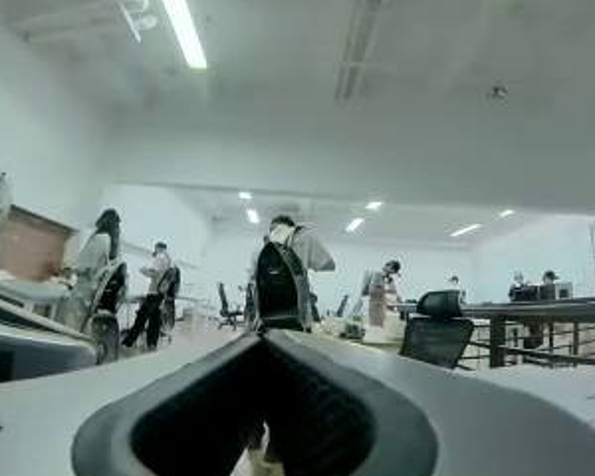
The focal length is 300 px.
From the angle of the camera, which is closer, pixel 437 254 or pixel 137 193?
pixel 137 193

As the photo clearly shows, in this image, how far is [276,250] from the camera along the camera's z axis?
1.85 meters

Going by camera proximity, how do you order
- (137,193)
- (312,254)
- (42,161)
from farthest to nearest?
1. (137,193)
2. (42,161)
3. (312,254)

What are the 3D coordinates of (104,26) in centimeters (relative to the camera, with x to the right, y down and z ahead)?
(-161.3, -171.3, 180.0)

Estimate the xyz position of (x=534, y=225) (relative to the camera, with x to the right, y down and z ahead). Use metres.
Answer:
(4.052, -0.075, 4.496)

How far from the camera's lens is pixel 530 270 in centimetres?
442.3

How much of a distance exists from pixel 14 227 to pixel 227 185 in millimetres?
2462

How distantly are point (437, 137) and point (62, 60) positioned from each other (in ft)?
15.14

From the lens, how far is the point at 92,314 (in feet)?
7.22

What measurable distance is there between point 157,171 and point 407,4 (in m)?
3.52

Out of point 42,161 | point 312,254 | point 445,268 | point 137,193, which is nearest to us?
point 312,254

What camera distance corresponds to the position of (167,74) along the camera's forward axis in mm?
2999

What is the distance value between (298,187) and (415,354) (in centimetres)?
231.9

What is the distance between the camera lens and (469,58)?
8.987ft

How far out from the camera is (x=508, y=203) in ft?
11.31

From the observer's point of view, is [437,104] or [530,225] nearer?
[437,104]

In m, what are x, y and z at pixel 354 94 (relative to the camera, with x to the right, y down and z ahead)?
(0.724, -1.745, 3.388)

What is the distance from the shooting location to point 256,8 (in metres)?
2.23

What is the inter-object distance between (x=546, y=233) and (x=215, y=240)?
552.8 cm

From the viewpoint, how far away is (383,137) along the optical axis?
137.51 inches

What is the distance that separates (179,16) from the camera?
5.576 ft

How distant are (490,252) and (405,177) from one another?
2.65 meters

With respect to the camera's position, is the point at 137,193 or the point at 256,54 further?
the point at 137,193
